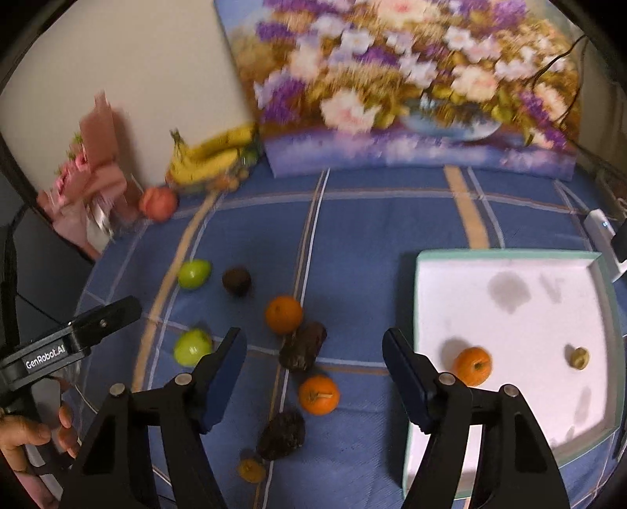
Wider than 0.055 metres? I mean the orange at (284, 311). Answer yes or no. No
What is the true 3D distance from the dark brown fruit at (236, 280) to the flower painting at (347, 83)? Best guess: 0.309 metres.
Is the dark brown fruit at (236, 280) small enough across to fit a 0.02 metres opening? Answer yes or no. No
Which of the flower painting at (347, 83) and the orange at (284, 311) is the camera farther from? The flower painting is further away.
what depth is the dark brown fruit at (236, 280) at The dark brown fruit at (236, 280) sits about 0.271 metres away.
